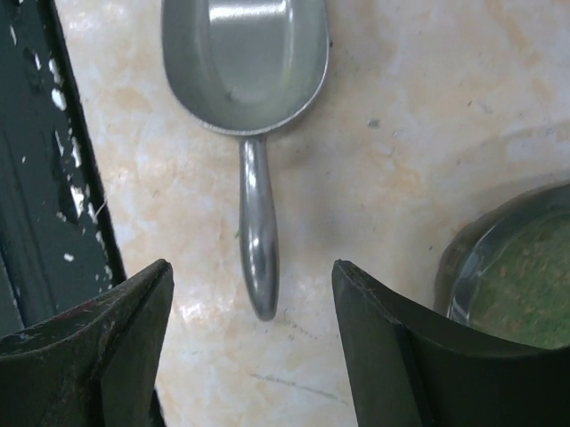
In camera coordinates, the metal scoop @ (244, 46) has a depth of 21.9 cm.
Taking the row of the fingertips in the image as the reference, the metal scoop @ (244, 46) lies above it.
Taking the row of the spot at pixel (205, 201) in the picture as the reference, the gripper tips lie below it.
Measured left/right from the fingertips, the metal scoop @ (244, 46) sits 0.7 cm to the left.
